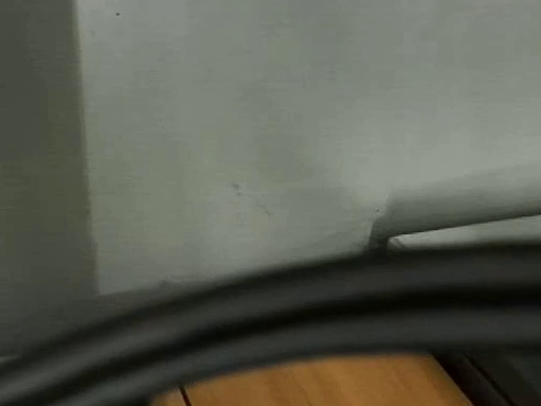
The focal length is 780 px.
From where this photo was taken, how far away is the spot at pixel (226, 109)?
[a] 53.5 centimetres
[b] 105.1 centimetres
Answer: [b] 105.1 centimetres
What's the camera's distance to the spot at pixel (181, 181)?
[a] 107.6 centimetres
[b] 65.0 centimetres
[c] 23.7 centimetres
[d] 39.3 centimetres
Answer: [a] 107.6 centimetres
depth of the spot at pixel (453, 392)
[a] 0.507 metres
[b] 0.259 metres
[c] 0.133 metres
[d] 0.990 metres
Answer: [d] 0.990 metres
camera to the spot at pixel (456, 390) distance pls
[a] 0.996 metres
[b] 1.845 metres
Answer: [a] 0.996 metres
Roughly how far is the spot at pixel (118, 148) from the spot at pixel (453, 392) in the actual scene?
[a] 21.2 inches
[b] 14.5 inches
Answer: [a] 21.2 inches
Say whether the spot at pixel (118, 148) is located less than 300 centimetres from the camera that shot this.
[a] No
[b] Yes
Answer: [b] Yes
